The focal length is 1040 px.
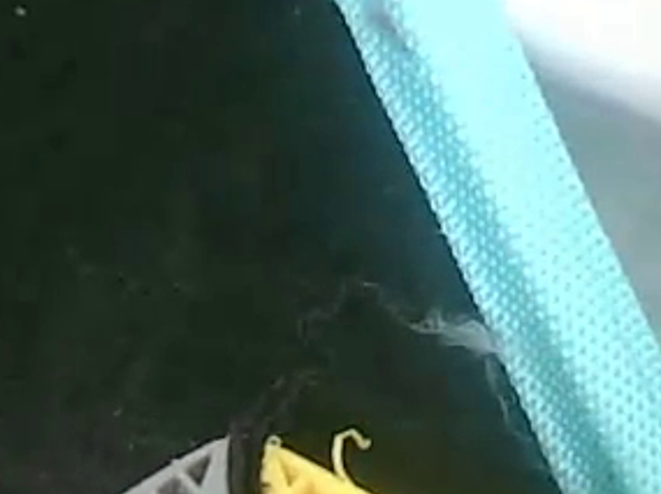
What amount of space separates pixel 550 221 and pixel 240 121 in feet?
0.181

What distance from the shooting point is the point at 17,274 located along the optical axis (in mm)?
160

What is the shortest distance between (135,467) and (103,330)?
0.021 m

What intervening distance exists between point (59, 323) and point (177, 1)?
53mm

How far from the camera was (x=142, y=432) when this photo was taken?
0.153 meters

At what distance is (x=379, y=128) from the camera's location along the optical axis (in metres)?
0.162

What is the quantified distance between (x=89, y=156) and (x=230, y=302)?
0.032 metres

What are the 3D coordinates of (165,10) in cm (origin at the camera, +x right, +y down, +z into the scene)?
(-2.6, -3.7, 16.8)

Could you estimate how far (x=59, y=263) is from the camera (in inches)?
6.30

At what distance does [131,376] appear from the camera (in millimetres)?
155

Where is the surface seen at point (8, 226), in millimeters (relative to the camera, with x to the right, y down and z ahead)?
(-49, -3, 162)

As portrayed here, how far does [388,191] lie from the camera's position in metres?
0.160

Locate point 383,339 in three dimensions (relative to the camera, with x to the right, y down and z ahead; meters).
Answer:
(0.008, 0.014, 0.155)

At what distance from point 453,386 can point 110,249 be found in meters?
0.056

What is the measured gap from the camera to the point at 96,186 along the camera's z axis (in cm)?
16.2

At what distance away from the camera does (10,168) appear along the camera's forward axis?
0.164 metres

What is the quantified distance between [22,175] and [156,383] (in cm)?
3.9

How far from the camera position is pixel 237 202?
16.0cm
